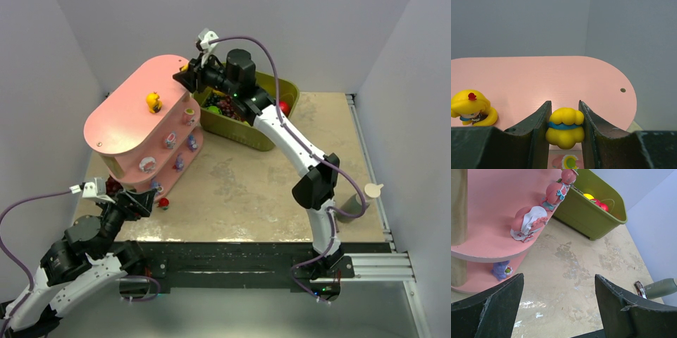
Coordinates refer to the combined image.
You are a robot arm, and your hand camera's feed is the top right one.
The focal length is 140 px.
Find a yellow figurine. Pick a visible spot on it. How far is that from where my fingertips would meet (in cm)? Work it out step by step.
Where the fingertips would meet: pixel (565, 103), depth ≈ 14.9 cm
Yellow figurine: pixel (564, 128), depth ≈ 9.8 cm
Ahead = object depth − fingertip depth = 9.8 − 14.9 = -5.1 cm
Right of the fingertips ≈ 0.0 cm
Down from the fingertips ≈ 1.2 cm
Straight-line distance = √(ahead² + right² + down²) = √((-5.1)² + 0.0² + 1.2²) = 5.2 cm
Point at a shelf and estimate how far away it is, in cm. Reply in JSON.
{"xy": [557, 77], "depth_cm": 23.8}
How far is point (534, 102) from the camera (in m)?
0.20
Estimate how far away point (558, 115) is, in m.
0.10
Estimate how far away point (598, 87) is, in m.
0.22
